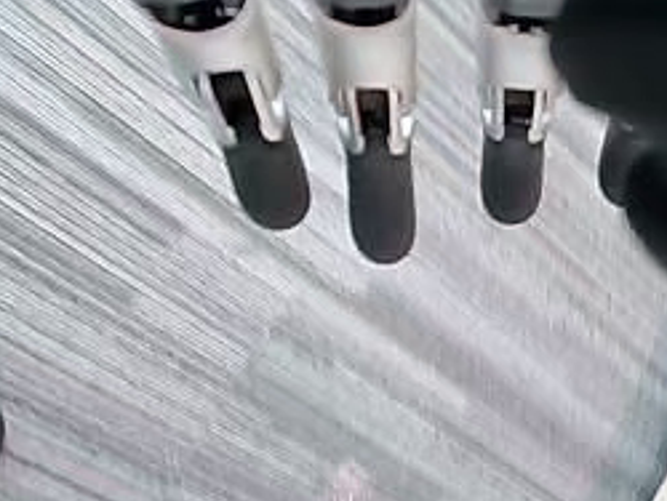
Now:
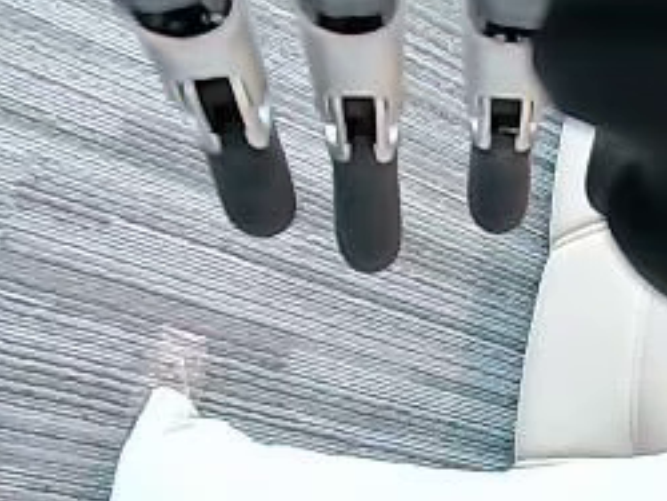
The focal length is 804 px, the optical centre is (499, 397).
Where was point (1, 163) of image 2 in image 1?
[270, 300]
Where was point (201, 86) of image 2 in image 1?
on the gripper
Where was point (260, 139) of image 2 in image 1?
on the gripper
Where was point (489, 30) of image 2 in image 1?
on the gripper
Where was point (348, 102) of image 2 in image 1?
on the gripper
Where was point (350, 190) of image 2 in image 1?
on the gripper
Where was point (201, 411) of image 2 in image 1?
out of view
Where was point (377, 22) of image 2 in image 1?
on the gripper
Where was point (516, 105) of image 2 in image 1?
on the gripper
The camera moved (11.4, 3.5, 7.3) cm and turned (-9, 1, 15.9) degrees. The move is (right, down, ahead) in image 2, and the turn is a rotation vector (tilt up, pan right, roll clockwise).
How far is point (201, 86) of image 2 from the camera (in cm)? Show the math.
Same point in image 1: it moves with the camera, so can't triangulate
Depth by eye ≈ 13.6 cm
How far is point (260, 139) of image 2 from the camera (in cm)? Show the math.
Same point in image 1: it moves with the camera, so can't triangulate
Depth by eye ≈ 15.2 cm
